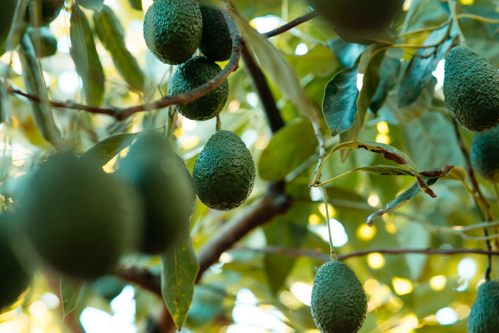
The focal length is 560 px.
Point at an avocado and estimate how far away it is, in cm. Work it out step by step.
Location: (80, 217)
Edges: (36, 171), (118, 259)
Size in pixels = sqrt((118 - 36)^2 + (259 - 171)^2) = 120 px
True size ≈ 7.5 cm
Distance from the camera = focal length * true size / size in pixels = 560 * 7.5 / 120 = 35.0 cm
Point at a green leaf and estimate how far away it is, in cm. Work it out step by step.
Location: (365, 93)
Edges: (343, 161), (377, 44)
Size in pixels = sqrt((377 - 343)^2 + (161 - 44)^2) = 122 px
True size ≈ 14.2 cm
Distance from the camera = focal length * true size / size in pixels = 560 * 14.2 / 122 = 65.2 cm
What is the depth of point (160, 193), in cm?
37.4
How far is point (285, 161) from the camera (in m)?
0.829
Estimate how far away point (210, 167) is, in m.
0.496
